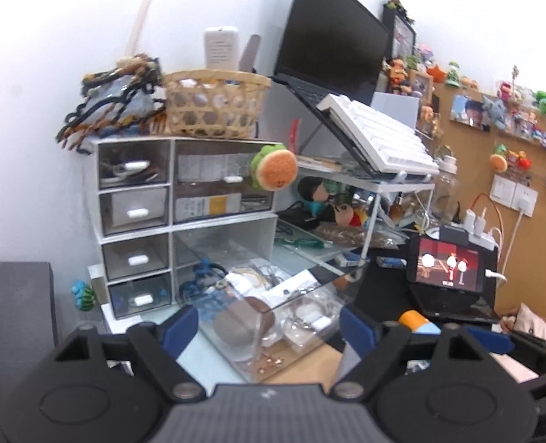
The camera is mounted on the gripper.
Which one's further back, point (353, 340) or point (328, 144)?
point (328, 144)
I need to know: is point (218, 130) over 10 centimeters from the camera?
yes
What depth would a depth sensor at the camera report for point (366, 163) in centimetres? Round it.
32
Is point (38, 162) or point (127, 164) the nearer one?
point (127, 164)
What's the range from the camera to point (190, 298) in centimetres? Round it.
26
